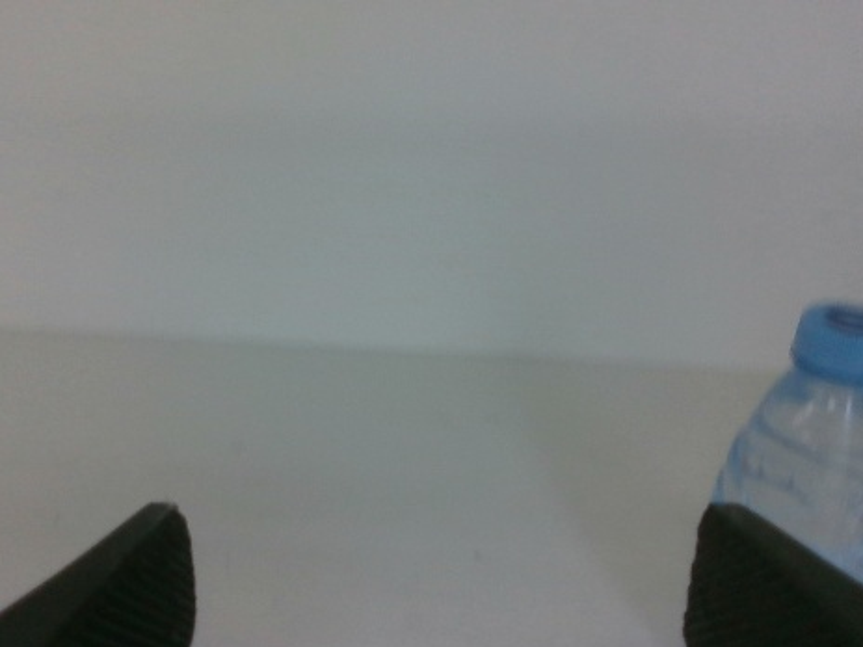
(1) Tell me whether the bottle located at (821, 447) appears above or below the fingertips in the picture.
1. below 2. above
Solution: 2.
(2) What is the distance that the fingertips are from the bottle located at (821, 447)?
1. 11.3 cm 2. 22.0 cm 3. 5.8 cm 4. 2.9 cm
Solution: 2.
